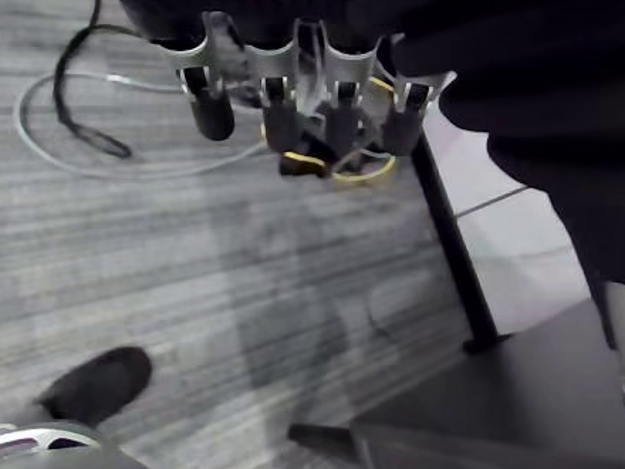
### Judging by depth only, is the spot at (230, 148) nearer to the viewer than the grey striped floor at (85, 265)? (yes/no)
no

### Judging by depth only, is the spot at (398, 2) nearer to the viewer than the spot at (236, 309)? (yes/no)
yes

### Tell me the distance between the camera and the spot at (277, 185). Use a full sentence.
In this image, the depth of the spot at (277, 185) is roughly 78.2cm.

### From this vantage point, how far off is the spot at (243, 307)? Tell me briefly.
The depth of the spot at (243, 307) is 69.3cm.

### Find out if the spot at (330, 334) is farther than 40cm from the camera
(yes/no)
yes

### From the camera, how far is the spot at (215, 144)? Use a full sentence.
The camera sees the spot at (215, 144) at a depth of 75.0cm.

